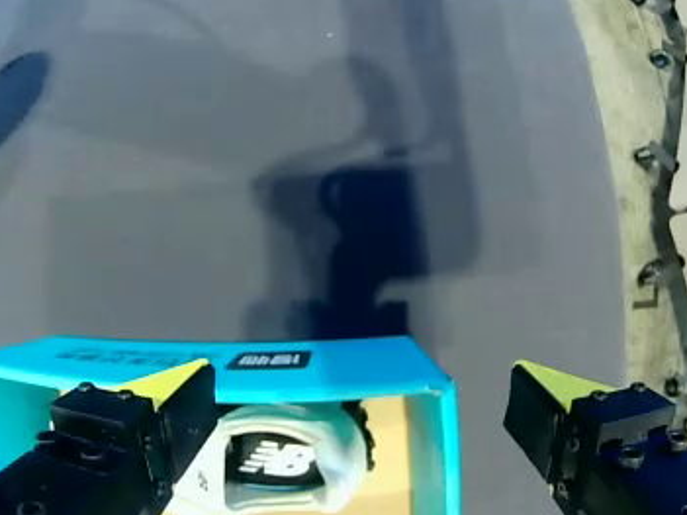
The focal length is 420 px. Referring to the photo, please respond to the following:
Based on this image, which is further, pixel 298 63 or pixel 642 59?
pixel 642 59

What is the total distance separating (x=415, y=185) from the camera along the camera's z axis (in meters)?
0.360

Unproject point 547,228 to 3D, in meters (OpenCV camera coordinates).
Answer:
(0.193, -0.024, 0.360)

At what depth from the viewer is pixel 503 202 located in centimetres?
36.0

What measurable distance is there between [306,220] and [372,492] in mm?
263

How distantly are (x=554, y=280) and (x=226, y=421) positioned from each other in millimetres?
310

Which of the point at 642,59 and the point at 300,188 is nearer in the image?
the point at 300,188

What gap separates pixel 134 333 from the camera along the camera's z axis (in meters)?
0.355

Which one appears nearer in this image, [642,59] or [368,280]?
[368,280]

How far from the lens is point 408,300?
0.358 m

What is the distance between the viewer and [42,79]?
1.180 feet

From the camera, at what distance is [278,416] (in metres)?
0.271

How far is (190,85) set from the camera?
36.0 centimetres

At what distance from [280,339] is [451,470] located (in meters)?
0.191

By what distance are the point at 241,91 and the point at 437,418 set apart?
12.66 inches

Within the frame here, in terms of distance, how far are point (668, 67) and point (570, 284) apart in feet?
5.013

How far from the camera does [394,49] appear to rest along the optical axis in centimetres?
36.2

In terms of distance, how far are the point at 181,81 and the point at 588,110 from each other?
0.423m

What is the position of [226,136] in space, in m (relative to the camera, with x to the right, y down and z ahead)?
(-0.109, -0.109, 0.359)

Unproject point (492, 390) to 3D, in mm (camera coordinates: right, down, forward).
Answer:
(136, 127, 356)

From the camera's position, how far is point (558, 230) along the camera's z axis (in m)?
0.360
